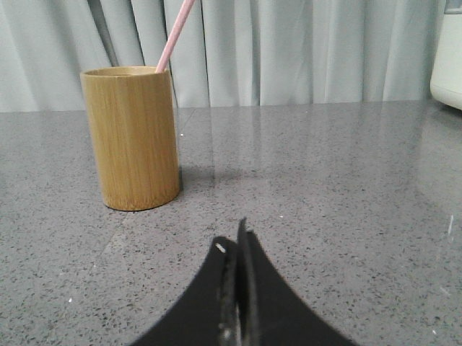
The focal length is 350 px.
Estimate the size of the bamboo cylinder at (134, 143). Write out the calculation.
Actual size ≈ 15.0 cm
Endpoints: (123, 66), (144, 209)
Size in the image = √((144 - 123)² + (209 - 66)²) = 145 px
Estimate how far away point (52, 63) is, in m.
0.75
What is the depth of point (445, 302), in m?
0.22
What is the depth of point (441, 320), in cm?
21.0
